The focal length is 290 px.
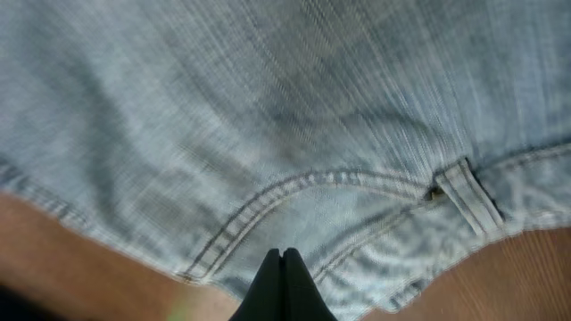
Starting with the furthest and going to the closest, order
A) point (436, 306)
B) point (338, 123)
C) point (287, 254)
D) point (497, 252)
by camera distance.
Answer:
point (436, 306), point (497, 252), point (338, 123), point (287, 254)

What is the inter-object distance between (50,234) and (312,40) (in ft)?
0.62

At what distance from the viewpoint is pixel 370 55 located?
0.10 meters

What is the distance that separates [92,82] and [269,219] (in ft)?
0.30

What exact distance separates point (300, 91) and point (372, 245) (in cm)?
8.5

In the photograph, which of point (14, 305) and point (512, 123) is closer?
point (512, 123)

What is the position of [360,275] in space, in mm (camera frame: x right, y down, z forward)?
(39, 60, 152)

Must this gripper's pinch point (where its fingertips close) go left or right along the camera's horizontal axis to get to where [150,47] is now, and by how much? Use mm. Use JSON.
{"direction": "left", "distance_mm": 46}

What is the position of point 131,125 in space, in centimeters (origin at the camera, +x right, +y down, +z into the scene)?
(-6.3, -1.5, 11.7)

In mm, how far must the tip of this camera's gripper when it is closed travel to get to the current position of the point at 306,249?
58

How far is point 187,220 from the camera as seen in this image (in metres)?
0.14

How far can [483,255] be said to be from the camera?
0.17 meters

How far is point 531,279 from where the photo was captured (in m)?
0.18

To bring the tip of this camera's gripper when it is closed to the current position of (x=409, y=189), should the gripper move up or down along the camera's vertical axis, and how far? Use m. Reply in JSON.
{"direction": "up", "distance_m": 0.021}

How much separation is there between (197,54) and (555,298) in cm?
26.0

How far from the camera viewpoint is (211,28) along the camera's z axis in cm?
9.7

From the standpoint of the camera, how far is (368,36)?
0.312 feet

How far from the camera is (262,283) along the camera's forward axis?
7.0cm

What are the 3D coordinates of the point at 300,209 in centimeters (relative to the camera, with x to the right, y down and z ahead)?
(0.7, 2.3, 13.8)

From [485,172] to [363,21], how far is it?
0.261ft

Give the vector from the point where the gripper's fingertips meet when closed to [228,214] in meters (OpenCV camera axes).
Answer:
(-0.027, -0.008, 0.045)

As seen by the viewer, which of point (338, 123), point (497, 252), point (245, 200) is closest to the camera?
point (338, 123)

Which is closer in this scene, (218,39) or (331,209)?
(218,39)

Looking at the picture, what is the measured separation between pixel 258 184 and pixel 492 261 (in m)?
0.15

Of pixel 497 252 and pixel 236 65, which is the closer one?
pixel 236 65

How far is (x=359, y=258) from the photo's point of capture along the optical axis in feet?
0.49

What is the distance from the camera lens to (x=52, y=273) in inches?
7.45
